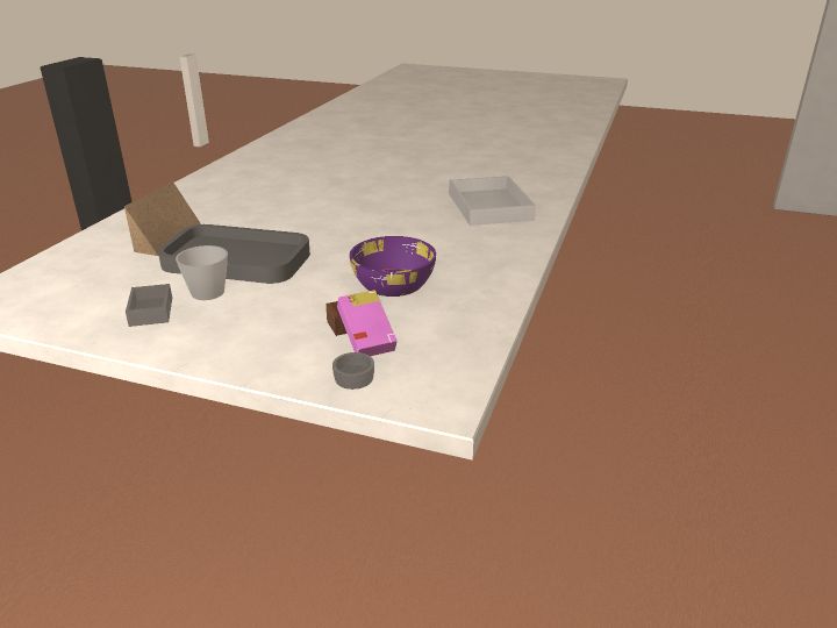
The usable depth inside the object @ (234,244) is 18 mm.
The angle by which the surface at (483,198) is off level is 0 degrees.
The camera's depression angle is 30 degrees.
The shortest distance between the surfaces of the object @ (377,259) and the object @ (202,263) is 175 mm.
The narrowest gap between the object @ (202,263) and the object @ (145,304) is 21 mm.
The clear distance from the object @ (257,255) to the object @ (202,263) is 17 mm.
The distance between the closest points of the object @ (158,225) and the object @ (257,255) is 16 mm.
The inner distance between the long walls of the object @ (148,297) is 44 mm.
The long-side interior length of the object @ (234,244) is 202 mm.
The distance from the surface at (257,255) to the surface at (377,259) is 198 mm.
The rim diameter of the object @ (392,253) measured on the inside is 121 mm.
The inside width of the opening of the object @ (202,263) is 67 mm.
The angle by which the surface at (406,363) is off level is 0 degrees.
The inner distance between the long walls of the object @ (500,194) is 113 mm.
